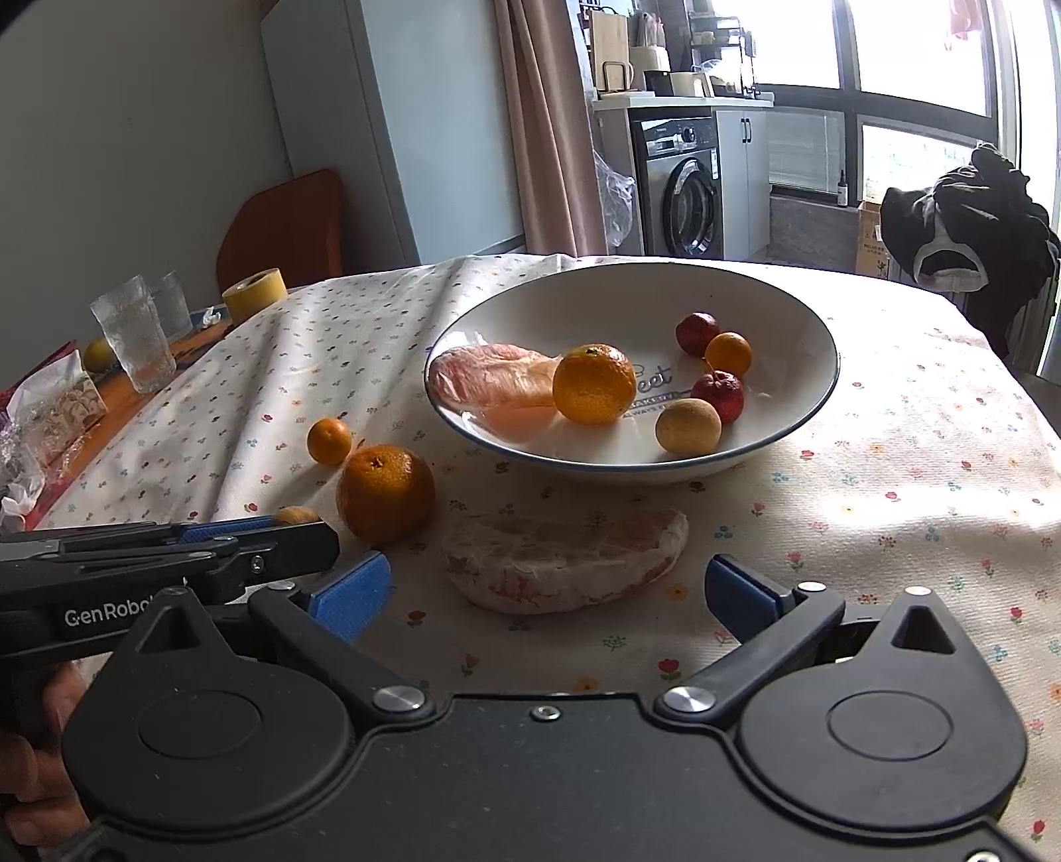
Which is closer to where the photo was taken from, the small orange at x=595, y=384 or the white ceramic bowl at x=628, y=306? Answer: Going with the small orange.
need width of the small orange at x=595, y=384 Answer: I'd put it at 1.5 inches.
How far is the white ceramic bowl at x=628, y=306 away from the small brown kiwi-like fruit at x=687, y=426? Answer: ~5.3 inches
Tell me which of the peeled pomelo wedge at x=510, y=563 and the small brown kiwi-like fruit at x=687, y=426 is more distant from the lens. Answer: the small brown kiwi-like fruit
